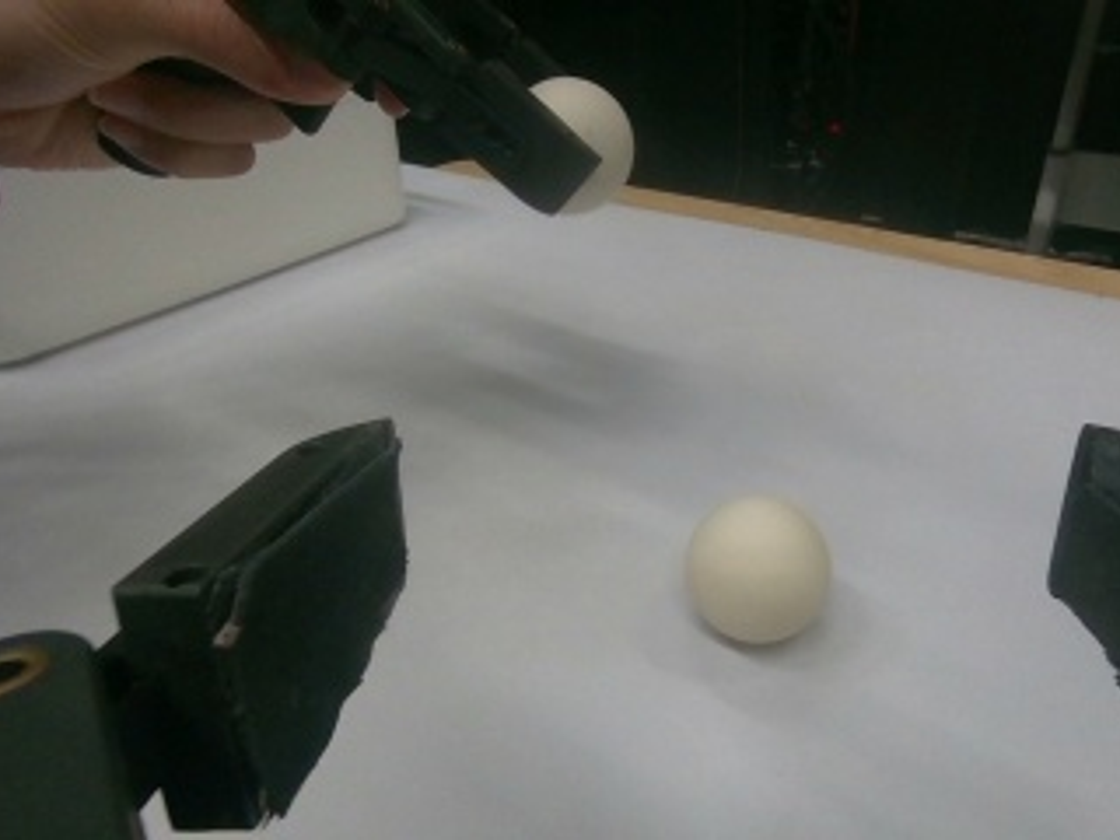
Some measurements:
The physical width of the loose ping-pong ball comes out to four centimetres.
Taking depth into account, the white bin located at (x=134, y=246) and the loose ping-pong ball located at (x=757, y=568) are thirty-eight centimetres apart.
